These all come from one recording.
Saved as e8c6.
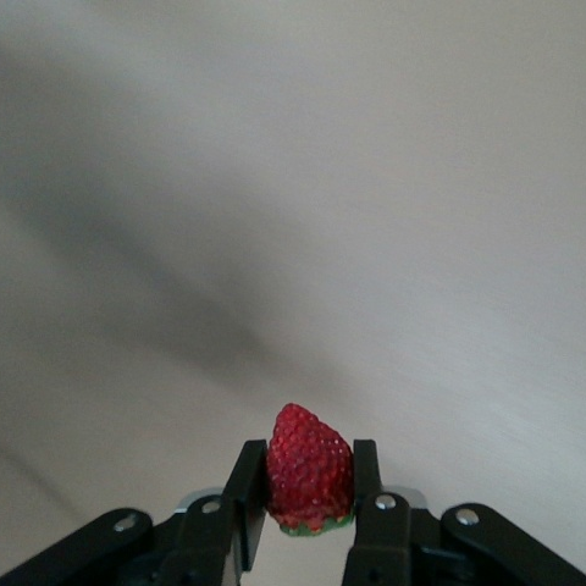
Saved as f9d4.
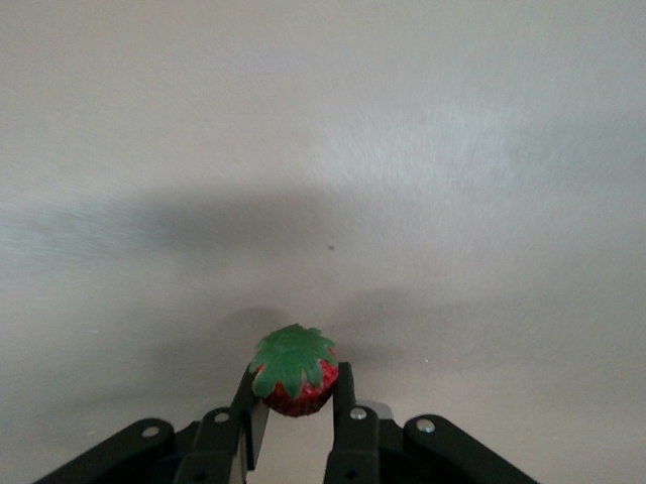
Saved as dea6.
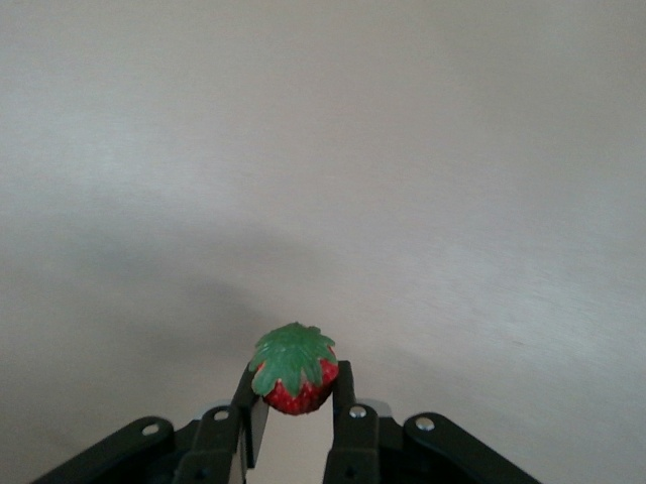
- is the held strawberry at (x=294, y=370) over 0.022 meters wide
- yes
